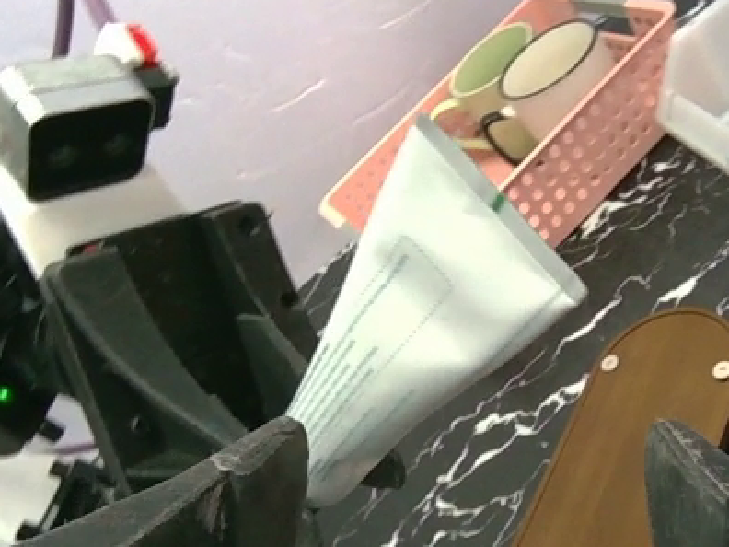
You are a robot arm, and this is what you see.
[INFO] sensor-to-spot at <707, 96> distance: 58.4 cm
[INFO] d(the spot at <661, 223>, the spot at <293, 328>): 36.3 cm
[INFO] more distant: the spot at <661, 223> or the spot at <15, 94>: the spot at <661, 223>
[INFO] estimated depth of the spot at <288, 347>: 29.4 cm
